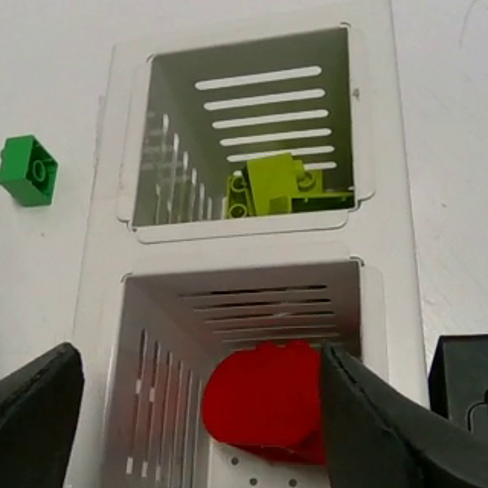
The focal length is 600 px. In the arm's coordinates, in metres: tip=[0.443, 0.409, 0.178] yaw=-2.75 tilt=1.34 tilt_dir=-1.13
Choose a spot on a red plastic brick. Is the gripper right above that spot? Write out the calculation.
Red plastic brick: at (263, 404)
Where the gripper would land: (258, 433)
Gap right in the image ≈ 0.001 m
Gap up in the image ≈ 0.011 m
Image right, in the arm's axes = (cos(yaw), sin(yaw)) = (cos(-2.75), sin(-2.75)) = (-0.924, -0.382)
Image up, in the arm's axes = (-sin(yaw), cos(yaw)) = (0.382, -0.924)
Move = gap right × image right + gap up × image up = 0.001 × (-0.924, -0.382) + 0.011 × (0.382, -0.924) = (0.003, -0.011) m
Goal = tip + move = (0.443, 0.409) + (0.003, -0.011) = (0.446, 0.398) m
Length of the move = √(0.003² + (-0.011)²) = 0.011 m
Lined up (within 0.02 m)? 0.011 < 0.02, so yes
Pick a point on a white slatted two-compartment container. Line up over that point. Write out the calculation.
White slatted two-compartment container: at (247, 249)
Where the gripper would land: (258, 433)
Gap right in the image ≈ 0.009 m
Gap up in the image ≈ 0.042 m
Image right, in the arm's axes = (cos(yaw), sin(yaw)) = (cos(-2.75), sin(-2.75)) = (-0.924, -0.382)
Image up, in the arm's axes = (-sin(yaw), cos(yaw)) = (0.382, -0.924)
Move = gap right × image right + gap up × image up = 0.009 × (-0.924, -0.382) + 0.042 × (0.382, -0.924) = (0.008, -0.042) m
Goal = tip + move = (0.443, 0.409) + (0.008, -0.042) = (0.451, 0.367) m
Length of the move = √(0.008² + (-0.042)²) = 0.043 m
Lined up to begin with (within 0.02 m)? 0.043 ≥ 0.02, so no
